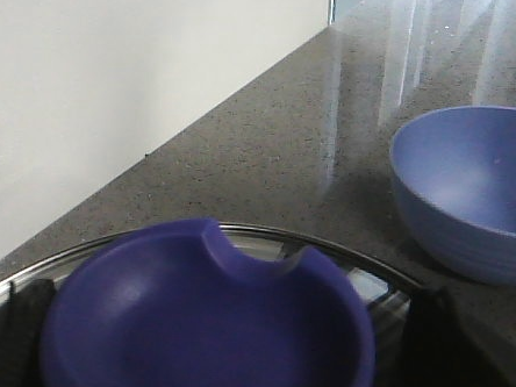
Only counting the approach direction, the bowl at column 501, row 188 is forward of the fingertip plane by 300 millimeters.
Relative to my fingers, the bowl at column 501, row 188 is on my right.
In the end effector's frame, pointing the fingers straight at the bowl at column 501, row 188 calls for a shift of 203 millimeters to the right and 101 millimeters down.
